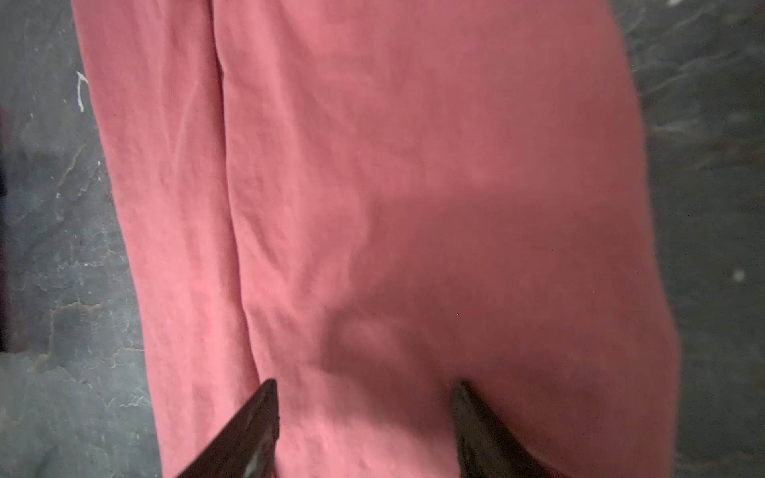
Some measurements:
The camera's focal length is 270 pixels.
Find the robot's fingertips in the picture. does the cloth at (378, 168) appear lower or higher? Higher.
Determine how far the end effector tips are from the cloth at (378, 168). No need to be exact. Approx. 3 in.
